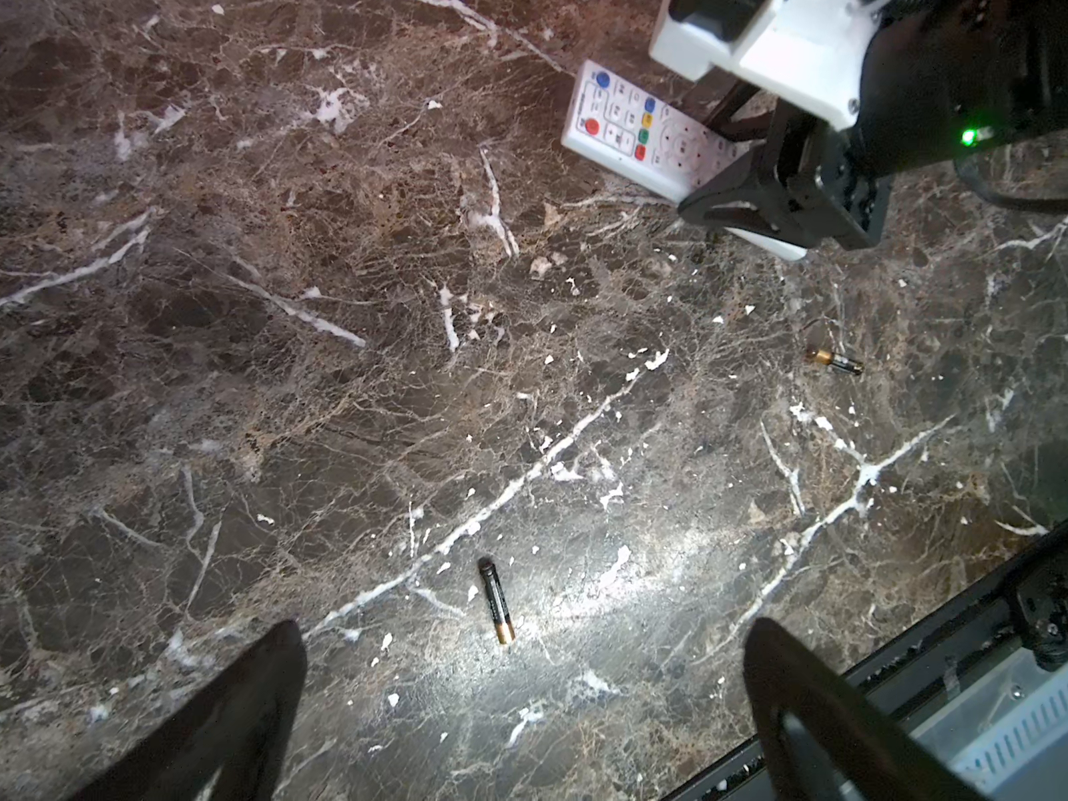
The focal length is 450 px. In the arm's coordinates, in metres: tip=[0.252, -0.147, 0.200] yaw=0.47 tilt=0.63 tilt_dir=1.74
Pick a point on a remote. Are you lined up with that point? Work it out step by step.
Remote: pixel (642, 138)
Going straight down, the gripper lands at: (451, 519)
Offset right in the picture: about 0.105 m
Offset up in the picture: about 0.210 m
Picture right, in the arm's axes = (cos(yaw), sin(yaw)) = (cos(0.47), sin(0.47)) = (0.892, 0.453)
Picture up, in the arm's axes = (-sin(yaw), cos(yaw)) = (-0.453, 0.892)
Move = offset right * picture right + offset up * picture up = 0.105 * (0.892, 0.453) + 0.210 * (-0.453, 0.892) = (-0.001, 0.235) m
Goal = tip + move = (0.252, -0.147) + (-0.001, 0.235) = (0.251, 0.088) m
Distance to move = sqrt((-0.001)^2 + 0.235^2) = 0.235 m
Lined up (within 0.02 m)? 0.235 >= 0.02, so no
